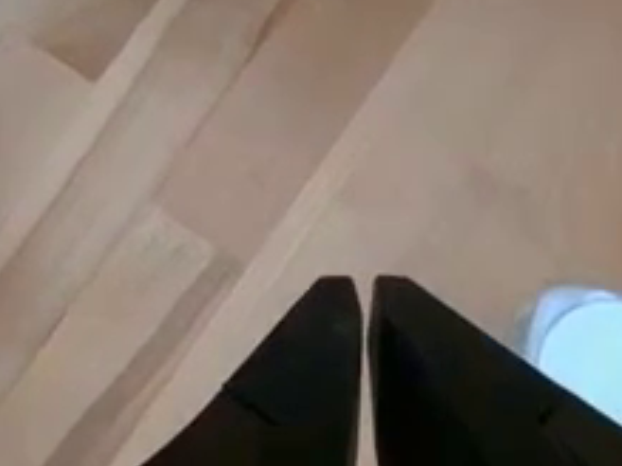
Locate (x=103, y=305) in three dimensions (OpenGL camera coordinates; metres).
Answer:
(-0.077, -0.026, -0.340)

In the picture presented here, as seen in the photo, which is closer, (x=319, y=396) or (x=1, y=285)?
(x=319, y=396)

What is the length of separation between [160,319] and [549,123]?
16.1cm

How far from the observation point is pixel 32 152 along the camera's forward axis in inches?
13.95

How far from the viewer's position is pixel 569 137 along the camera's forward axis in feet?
1.129

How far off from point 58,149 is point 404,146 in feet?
0.439

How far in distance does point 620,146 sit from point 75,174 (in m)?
0.206

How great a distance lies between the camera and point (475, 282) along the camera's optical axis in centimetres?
33.5

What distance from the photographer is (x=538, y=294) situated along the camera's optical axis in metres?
0.333

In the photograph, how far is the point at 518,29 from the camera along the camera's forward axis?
0.353m

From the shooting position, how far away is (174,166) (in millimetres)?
350

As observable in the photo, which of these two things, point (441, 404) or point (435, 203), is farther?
point (435, 203)

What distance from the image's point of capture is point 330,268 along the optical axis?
338mm

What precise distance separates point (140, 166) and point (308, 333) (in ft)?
0.887

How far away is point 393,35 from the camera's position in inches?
13.98

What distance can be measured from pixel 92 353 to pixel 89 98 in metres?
0.100

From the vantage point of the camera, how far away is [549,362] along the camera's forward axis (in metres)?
0.250

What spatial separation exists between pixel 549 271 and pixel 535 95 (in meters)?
0.067

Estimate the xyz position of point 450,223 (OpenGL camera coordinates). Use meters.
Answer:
(0.050, 0.004, -0.340)

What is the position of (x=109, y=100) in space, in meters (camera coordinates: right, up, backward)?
(-0.080, 0.052, -0.357)

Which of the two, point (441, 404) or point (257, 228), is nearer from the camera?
point (441, 404)
